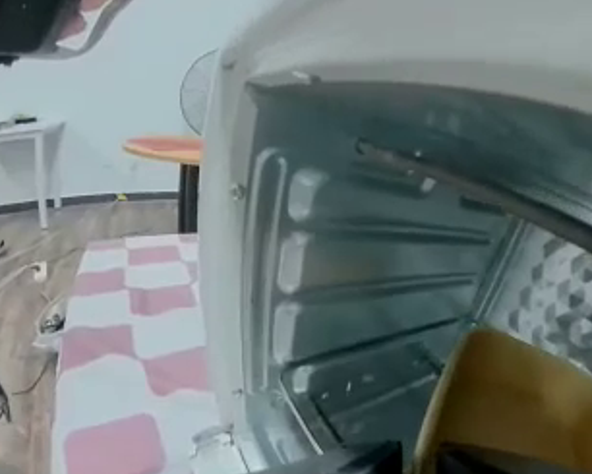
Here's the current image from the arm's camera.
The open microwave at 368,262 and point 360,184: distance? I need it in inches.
1.9
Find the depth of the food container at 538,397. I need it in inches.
4.3
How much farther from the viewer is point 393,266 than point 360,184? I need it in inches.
1.2
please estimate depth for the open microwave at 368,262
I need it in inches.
6.9
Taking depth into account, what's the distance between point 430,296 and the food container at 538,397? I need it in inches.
4.6
